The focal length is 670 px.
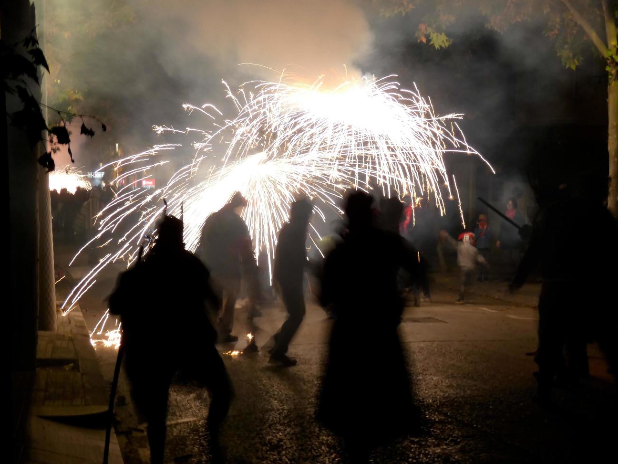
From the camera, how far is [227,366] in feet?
23.1

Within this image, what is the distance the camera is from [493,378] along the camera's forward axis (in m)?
6.45

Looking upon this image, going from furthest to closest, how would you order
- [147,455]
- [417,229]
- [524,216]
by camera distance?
[524,216]
[417,229]
[147,455]

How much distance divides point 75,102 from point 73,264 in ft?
17.8

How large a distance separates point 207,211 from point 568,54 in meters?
7.46

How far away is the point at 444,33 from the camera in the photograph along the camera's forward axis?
13.3 m

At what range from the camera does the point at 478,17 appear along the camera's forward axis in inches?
555

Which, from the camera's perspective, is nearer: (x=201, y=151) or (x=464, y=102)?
(x=201, y=151)

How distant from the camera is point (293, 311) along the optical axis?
707 centimetres

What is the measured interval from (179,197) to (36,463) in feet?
23.6

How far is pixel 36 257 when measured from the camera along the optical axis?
6919mm

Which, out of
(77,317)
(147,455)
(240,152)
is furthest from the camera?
(240,152)

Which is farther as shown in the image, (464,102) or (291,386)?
(464,102)

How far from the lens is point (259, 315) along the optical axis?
10050 mm

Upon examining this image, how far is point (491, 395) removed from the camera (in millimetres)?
5896

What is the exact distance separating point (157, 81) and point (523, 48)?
455 inches

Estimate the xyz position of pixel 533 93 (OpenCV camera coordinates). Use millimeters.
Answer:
(6603, -4065, 19772)

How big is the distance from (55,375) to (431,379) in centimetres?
365

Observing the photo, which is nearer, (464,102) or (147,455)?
(147,455)

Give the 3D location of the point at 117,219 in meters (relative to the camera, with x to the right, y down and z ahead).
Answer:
(-5.54, -0.35, 19.16)

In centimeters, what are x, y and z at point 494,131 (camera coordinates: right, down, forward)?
(573, -311, 2071)

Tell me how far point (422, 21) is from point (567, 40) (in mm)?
2830

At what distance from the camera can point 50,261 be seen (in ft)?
27.3
